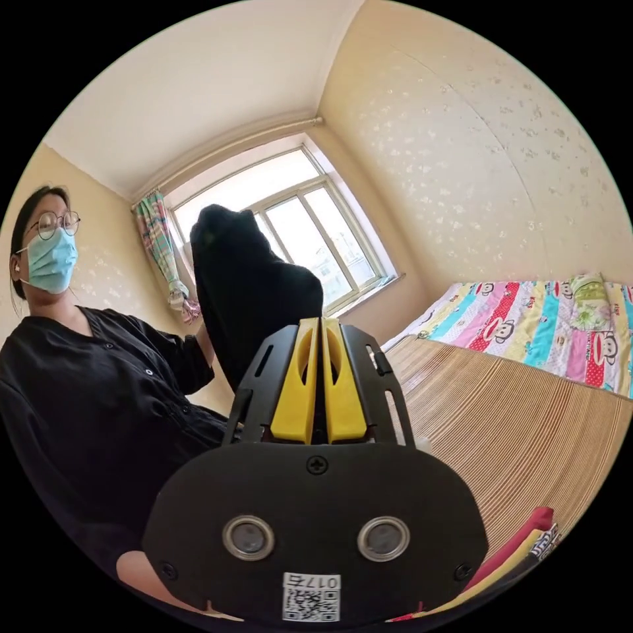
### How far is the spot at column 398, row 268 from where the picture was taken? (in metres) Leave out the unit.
2.10

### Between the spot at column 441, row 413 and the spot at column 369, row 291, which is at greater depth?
spot at column 369, row 291

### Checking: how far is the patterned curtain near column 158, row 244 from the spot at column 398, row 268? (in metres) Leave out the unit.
2.76

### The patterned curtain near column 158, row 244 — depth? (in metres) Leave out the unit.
1.41

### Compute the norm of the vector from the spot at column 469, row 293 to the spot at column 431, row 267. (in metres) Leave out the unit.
0.67

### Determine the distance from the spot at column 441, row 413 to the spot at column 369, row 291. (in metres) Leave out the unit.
1.72

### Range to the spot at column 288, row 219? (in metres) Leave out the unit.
2.12

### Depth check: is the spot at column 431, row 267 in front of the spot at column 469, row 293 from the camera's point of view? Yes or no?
No

